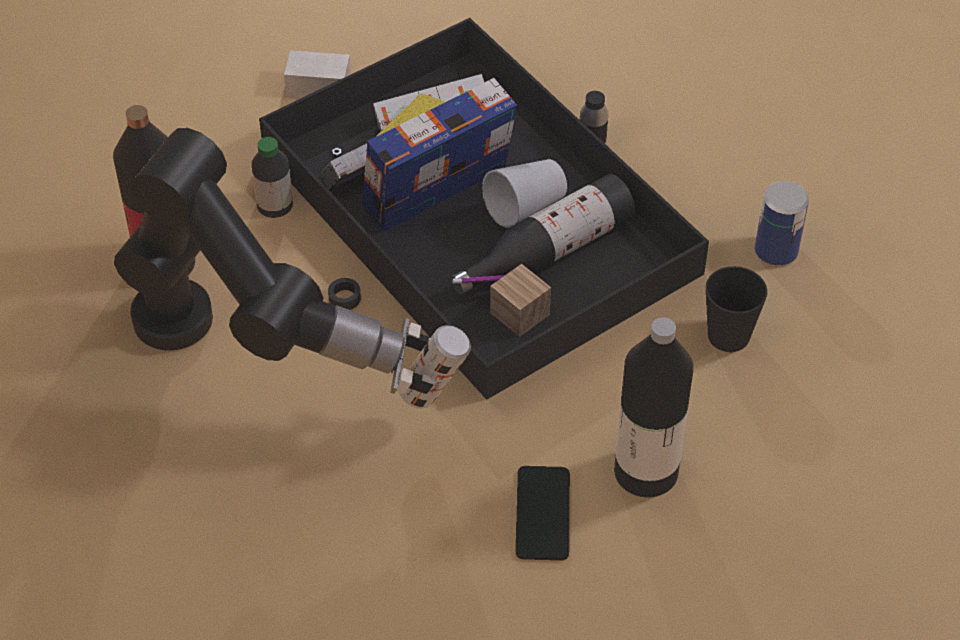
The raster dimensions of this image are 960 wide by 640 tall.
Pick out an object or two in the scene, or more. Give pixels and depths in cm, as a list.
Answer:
- box [437,154]: 273.6 cm

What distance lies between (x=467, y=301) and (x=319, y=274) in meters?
0.23

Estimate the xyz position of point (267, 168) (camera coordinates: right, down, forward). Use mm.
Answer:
(-316, -225, 2768)

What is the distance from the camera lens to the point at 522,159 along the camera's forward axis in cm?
291.8

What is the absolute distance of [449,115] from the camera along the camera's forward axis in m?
2.75

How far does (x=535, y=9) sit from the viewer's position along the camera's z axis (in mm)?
3147

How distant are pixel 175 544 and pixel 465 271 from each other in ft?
1.90

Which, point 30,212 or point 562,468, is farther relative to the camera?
point 30,212

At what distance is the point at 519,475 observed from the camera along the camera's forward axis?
2.53m

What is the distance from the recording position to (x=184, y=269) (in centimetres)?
259.1

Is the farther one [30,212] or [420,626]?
[30,212]

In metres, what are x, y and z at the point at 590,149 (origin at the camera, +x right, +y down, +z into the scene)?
(0.171, -0.263, 2.876)

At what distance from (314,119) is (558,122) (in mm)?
386

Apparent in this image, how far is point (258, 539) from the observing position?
2.47 meters

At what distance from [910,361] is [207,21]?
1296mm

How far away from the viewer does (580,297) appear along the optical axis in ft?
8.98

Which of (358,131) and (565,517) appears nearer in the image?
(565,517)

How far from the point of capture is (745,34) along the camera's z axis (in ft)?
10.20
